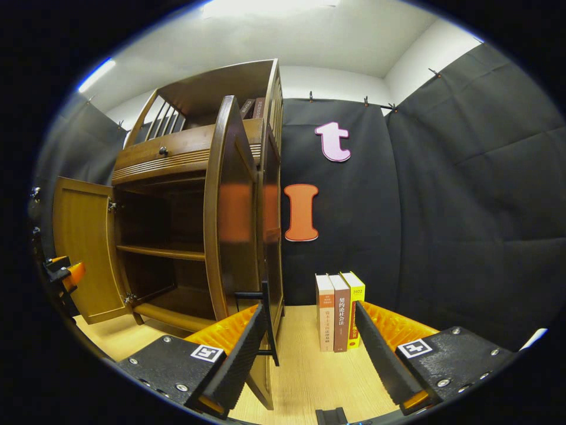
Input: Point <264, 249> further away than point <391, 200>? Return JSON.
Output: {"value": false}
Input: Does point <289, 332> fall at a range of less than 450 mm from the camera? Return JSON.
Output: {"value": false}
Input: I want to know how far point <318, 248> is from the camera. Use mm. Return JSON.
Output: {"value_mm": 946}
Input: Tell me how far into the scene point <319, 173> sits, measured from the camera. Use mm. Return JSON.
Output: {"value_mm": 984}
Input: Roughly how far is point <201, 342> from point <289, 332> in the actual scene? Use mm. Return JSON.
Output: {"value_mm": 707}
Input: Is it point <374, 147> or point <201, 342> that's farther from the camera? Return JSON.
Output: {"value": "point <374, 147>"}
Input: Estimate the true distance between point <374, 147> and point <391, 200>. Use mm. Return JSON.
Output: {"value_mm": 378}
